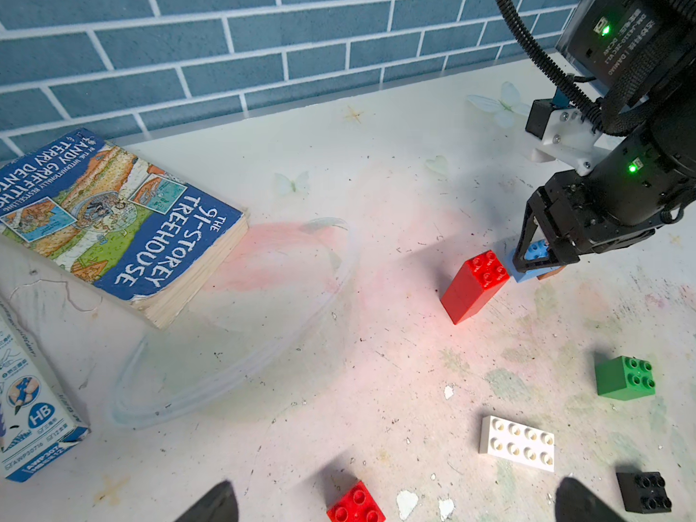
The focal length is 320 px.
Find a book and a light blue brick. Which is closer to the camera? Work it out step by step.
Book: at (84, 202), depth ≈ 30.1 cm
Light blue brick: at (154, 44), depth ≈ 34.0 cm
Depths: 30.1 < 34.0
Closer to the camera: book
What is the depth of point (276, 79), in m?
0.43
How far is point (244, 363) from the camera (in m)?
0.30
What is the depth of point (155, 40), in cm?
33.8
